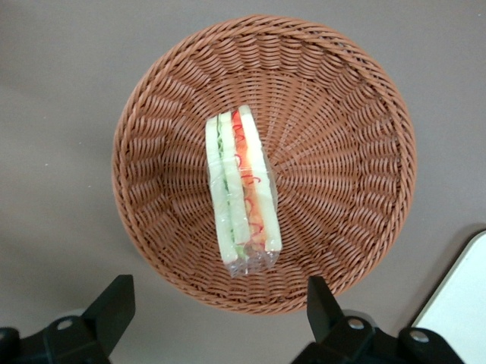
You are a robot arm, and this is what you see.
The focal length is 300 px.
Straight-line range from the fingertips to the sandwich @ 241,194: nine centimetres.
To point right at the basket @ 342,151, the image-frame shift for the gripper is up.
The sideways correction needed to align the end effector with the basket @ 342,151 is twelve centimetres to the right.
The depth of the basket @ 342,151 is thirty-two centimetres.
